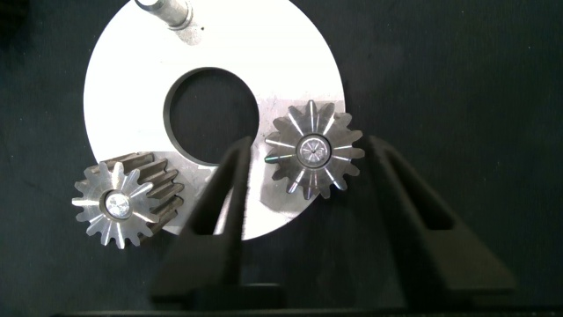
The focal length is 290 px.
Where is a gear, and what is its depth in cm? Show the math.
Position in the image: (313, 152)
Edges: (309, 100), (317, 192)
Apparent span = √((317 − 309)² + (192 − 100)²) = 92 px
Physical span ≈ 3.8 cm
Depth = focal length × physical span ÷ apparent span = 290 × 3.8 ÷ 92 = 12.0 cm
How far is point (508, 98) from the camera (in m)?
0.144
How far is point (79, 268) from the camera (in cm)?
17.9
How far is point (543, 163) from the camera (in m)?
0.148
